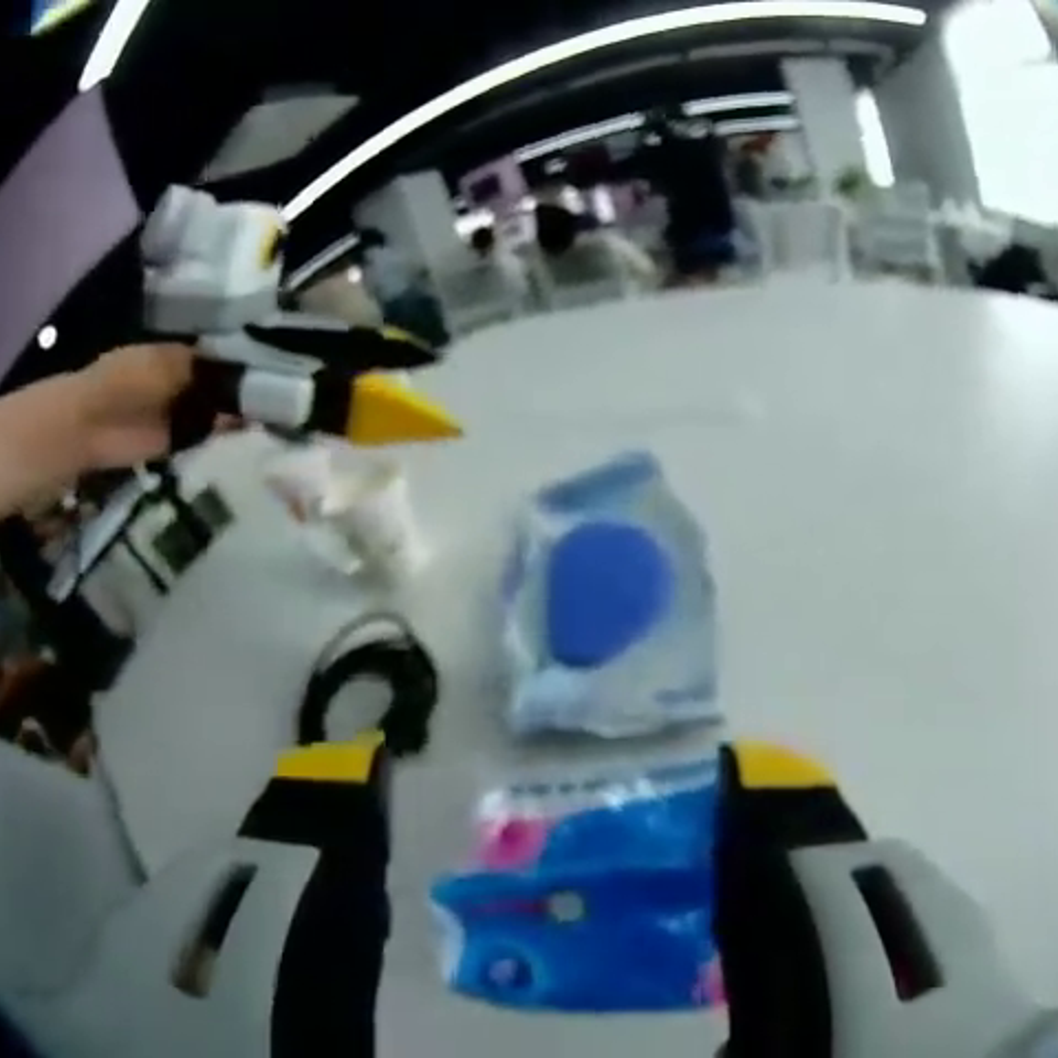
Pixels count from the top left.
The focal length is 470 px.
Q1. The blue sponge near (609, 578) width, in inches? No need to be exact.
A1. 3

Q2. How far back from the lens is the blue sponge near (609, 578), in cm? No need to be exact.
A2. 28

